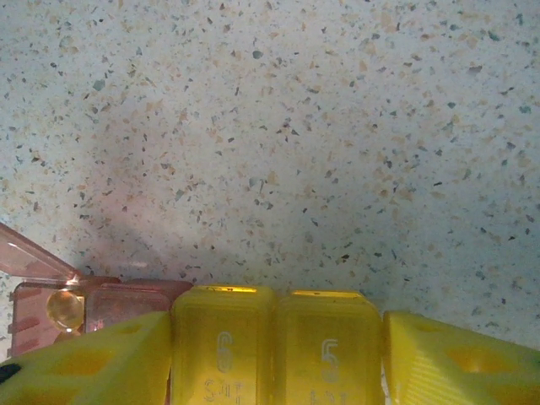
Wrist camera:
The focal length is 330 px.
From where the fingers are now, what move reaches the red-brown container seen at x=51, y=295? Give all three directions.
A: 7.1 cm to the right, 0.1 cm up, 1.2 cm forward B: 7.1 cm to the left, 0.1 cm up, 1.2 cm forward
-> B
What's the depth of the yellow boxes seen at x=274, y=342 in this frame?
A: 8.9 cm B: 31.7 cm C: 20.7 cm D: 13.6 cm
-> A
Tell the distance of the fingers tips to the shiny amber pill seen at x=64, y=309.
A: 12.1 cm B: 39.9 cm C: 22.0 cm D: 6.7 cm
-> D
